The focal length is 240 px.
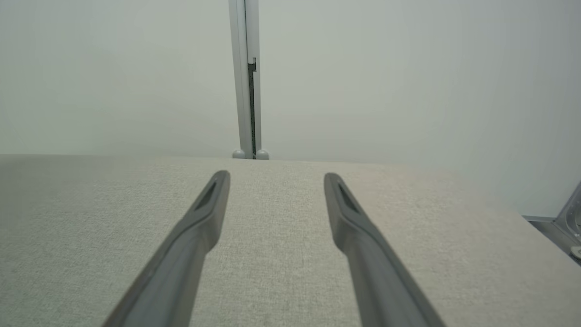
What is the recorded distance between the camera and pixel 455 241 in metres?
0.264

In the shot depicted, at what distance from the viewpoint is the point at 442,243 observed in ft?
0.850

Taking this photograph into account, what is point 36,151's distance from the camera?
76.7 centimetres

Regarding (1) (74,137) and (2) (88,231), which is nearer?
(2) (88,231)

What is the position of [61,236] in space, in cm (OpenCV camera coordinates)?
(-24.4, 7.8, 23.6)

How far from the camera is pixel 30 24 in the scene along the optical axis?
0.574 m

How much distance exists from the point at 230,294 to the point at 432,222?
0.241 m

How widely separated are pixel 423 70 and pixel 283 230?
55.6 cm

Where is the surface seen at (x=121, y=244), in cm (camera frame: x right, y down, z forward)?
(-17.0, 8.2, 23.1)

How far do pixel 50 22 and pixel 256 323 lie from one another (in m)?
0.874

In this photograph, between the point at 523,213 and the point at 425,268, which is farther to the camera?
the point at 523,213

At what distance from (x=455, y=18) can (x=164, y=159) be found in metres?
0.686

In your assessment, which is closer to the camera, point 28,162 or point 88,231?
point 88,231

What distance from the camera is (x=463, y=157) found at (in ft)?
2.274

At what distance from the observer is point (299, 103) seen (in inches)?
25.72

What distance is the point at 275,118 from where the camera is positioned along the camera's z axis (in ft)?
2.229

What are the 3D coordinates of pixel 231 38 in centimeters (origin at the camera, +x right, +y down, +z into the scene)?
(-14.3, -30.5, 58.0)

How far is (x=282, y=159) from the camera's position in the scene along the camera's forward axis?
0.742 meters

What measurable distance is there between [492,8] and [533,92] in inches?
9.46

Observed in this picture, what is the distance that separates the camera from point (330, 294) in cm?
20.1

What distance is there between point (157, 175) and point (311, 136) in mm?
443

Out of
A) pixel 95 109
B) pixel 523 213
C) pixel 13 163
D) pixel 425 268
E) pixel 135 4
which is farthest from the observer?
pixel 523 213

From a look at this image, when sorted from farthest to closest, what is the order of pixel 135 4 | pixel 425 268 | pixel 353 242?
pixel 135 4
pixel 425 268
pixel 353 242
